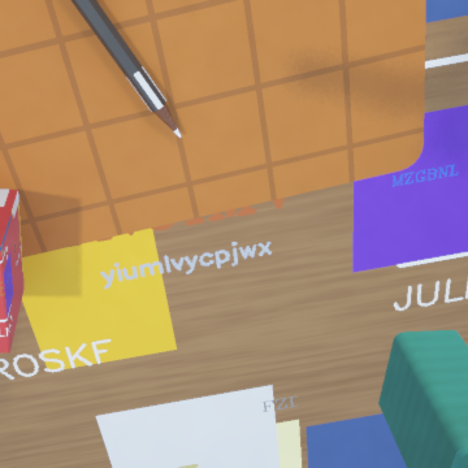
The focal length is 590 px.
* **measured fingertip distance to the pencil seen at (125, 60) (centimeters):** 21.3
